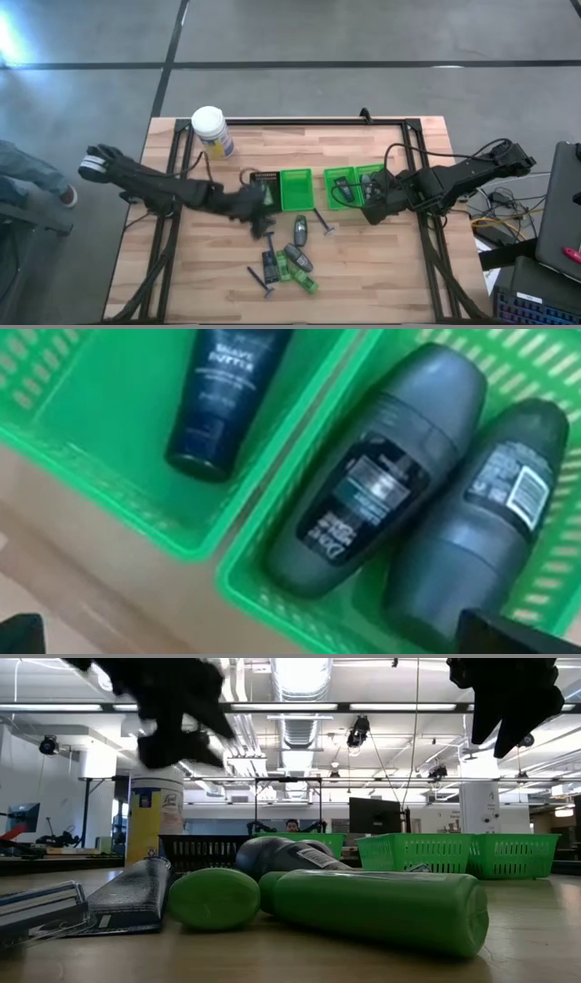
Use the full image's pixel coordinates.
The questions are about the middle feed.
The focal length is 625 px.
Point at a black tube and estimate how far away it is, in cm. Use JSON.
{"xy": [239, 335], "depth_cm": 25.8}
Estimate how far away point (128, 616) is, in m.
0.271
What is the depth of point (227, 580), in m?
0.214
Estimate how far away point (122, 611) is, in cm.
27.1
